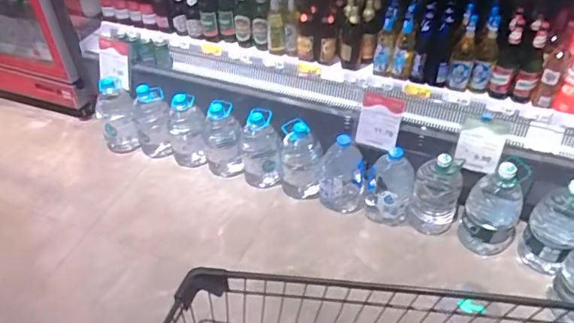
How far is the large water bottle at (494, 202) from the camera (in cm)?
163.4
